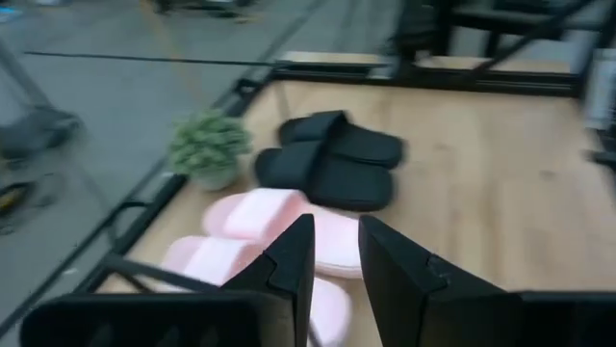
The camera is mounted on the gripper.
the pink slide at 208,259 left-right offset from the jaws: 13.1 cm to the left
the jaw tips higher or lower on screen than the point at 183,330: higher
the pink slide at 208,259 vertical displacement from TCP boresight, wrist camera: 16.1 cm down
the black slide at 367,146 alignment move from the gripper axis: 8.3 cm to the right, then 7.5 cm down
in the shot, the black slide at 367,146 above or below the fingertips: above
